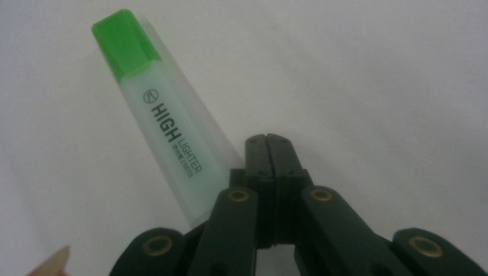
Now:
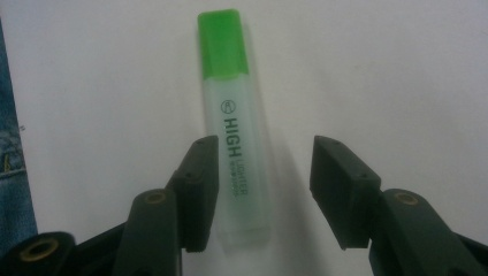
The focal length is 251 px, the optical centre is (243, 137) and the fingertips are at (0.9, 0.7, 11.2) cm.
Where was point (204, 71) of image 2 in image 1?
[116, 75]
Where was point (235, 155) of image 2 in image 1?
[175, 138]
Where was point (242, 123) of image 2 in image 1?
[171, 105]
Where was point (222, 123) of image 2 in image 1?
[150, 113]
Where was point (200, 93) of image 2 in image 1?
[123, 97]
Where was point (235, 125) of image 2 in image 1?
[164, 110]
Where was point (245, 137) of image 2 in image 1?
[178, 119]
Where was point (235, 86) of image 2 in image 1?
[150, 75]
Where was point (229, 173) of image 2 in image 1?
[175, 156]
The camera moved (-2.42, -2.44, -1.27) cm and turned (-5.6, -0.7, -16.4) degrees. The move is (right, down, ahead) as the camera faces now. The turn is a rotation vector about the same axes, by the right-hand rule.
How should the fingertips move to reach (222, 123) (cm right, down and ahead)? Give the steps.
Match in image 1: (150, 113)
Lens distortion: small
Without the rotation = (150, 113) rotated by (5.6, 0.7, 16.4) degrees = (166, 63)
Disparity in y = 63 - 123 = -60 px
Pixels from centre = 63 - 137 = -74 px
Depth = (focal length * move down - pixels from centre * move ahead) / disparity = (251 * (-2.44) - (-74) * (-1.27)) / (-60) = (-612.44 - 93.98) / (-60) = -706.42 / (-60) = 11.8 cm
Right of the camera = (x - centre x) * depth / focal length = (222 - 243) * 11.8 / 251 = -1.0 cm
Down from the camera = (y - centre y) * depth / focal length = (123 - 137) * 11.8 / 251 = -0.7 cm
Offset = (right, down, depth) - fingertips = (-1.0, -0.7, 11.8) - (0.9, 0.7, 11.2) = (-1.9, -1.4, 0.6) cm
If I closed now, would that point be between the fingertips? maybe
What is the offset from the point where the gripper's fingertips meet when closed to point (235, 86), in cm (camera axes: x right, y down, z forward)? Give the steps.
Match in image 1: (150, 75)
Lens distortion: small
Without the rotation = (150, 75) rotated by (5.6, 0.7, 16.4) degrees = (176, 24)
Disparity in y = 24 - 86 = -62 px
Pixels from centre = 24 - 137 = -113 px
Depth = (focal length * move down - pixels from centre * move ahead) / disparity = (251 * (-2.44) - (-113) * (-1.27)) / (-62) = (-612.44 - 143.51) / (-62) = -755.95 / (-62) = 12.2 cm
Right of the camera = (x - centre x) * depth / focal length = (235 - 243) * 12.2 / 251 = -0.4 cm
Down from the camera = (y - centre y) * depth / focal length = (86 - 137) * 12.2 / 251 = -2.5 cm
Offset = (right, down, depth) - fingertips = (-0.4, -2.5, 12.2) - (0.9, 0.7, 11.2) = (-1.3, -3.2, 1.0) cm
If I closed now, would that point be between the fingertips? no
